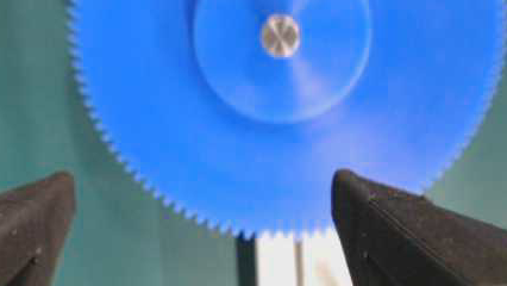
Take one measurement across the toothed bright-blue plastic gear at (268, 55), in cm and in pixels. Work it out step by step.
Real size ≈ 15.1 cm
Edges: (74, 55), (504, 55)
Apparent size = 504 - 74 = 430 px
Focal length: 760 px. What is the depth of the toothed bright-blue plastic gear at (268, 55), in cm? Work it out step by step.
Depth = focal length × real size / apparent size = 760 × 15.1 / 430 = 26.7 cm
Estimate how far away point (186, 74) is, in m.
0.273
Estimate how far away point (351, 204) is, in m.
0.147
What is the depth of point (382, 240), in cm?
13.0
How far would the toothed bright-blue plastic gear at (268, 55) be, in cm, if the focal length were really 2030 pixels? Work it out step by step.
Depth = focal length × real size / apparent size = 2030 × 15.1 / 430 = 71.3 cm
